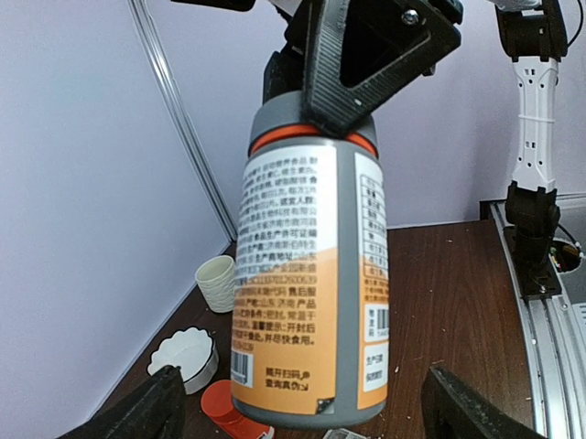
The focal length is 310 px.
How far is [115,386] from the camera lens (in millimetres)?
500

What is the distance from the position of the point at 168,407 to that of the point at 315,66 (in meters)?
0.115

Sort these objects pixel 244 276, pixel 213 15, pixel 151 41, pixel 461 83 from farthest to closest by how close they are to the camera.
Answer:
1. pixel 151 41
2. pixel 213 15
3. pixel 461 83
4. pixel 244 276

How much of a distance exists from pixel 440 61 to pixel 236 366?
641mm

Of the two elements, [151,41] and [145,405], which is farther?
[151,41]

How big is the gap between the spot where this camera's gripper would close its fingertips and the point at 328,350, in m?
0.027

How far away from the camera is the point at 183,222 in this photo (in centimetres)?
77.8

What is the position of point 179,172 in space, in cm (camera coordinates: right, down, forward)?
(-33.0, -15.3, 77.9)

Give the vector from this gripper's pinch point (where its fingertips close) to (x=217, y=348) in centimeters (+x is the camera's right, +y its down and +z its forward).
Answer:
(-15.6, 16.9, 43.4)

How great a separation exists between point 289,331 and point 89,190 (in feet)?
2.132

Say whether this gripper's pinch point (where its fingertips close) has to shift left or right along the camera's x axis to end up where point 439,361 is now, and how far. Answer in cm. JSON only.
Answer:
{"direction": "right", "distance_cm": 18.6}

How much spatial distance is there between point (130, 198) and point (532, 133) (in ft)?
2.567

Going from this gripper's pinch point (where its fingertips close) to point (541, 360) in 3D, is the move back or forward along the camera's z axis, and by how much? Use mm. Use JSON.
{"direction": "forward", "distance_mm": 198}

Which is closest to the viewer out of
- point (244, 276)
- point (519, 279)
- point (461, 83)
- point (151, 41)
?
point (244, 276)

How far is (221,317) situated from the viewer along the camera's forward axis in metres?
0.604

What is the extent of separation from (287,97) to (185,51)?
2.533 feet

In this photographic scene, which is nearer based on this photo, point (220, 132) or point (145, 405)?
point (145, 405)

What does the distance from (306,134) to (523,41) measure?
16.74 inches

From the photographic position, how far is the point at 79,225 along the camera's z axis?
1.688ft

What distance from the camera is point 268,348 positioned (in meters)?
0.079

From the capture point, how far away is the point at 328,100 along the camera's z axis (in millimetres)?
92

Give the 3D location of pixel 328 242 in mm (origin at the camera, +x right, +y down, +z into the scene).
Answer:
(7, 4, 84)

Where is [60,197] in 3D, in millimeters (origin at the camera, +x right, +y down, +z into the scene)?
(-476, -63, 481)

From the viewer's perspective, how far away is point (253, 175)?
9.7cm

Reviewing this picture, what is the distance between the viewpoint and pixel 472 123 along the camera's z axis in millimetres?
550

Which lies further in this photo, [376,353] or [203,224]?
[203,224]

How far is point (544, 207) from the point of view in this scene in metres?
0.346
